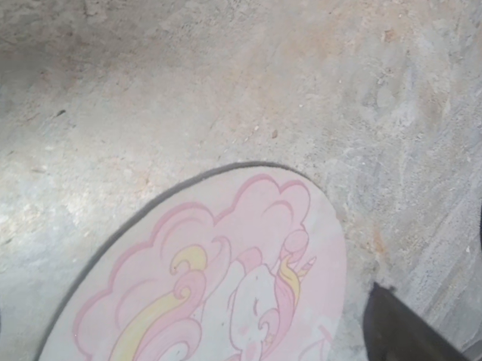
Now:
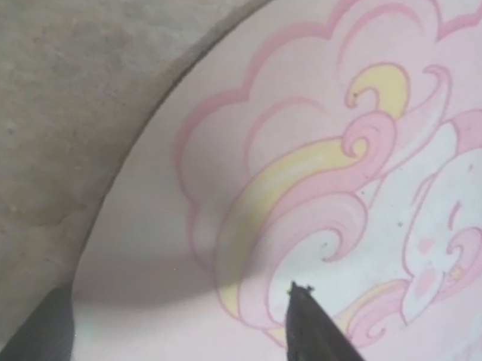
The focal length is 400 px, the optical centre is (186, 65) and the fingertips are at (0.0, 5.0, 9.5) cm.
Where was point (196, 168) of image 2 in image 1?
[87, 337]
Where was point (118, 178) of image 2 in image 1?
[40, 357]
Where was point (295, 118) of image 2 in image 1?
[142, 291]
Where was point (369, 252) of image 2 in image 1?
[208, 346]
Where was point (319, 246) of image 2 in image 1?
[174, 354]
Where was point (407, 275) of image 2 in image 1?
[238, 351]
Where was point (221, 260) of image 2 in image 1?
out of view
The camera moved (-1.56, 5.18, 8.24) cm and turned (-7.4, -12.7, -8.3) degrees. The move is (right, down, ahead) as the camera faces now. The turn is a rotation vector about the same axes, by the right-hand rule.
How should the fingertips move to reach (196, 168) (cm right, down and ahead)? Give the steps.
Same point in image 1: (87, 337)
Lens distortion: small, but non-square pixels can throw off triangulation
Estimated depth ≈ 9.0 cm
Right of the camera = (x − centre x) × depth / focal length = (196 − 186) × 9.0 / 400 = 0.2 cm
Down from the camera = (y − centre y) × depth / focal length = (168 − 65) × 9.0 / 400 = 2.3 cm
Offset = (right, down, depth) − fingertips = (0.2, 2.3, 9.0) − (0.0, 5.0, 9.5) = (0.2, -2.7, -0.5) cm
If I closed now, would that point be between the fingertips? no
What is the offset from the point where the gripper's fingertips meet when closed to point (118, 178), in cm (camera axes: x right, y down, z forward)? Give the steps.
Same point in image 1: (40, 357)
Lens distortion: small, but non-square pixels can throw off triangulation
Estimated depth ≈ 8.5 cm
Right of the camera ≈ -1.4 cm
Down from the camera ≈ 2.2 cm
Offset = (right, down, depth) − fingertips = (-1.4, 2.2, 8.5) − (0.0, 5.0, 9.5) = (-1.4, -2.8, -1.0) cm
If I closed now, would that point be between the fingertips? no
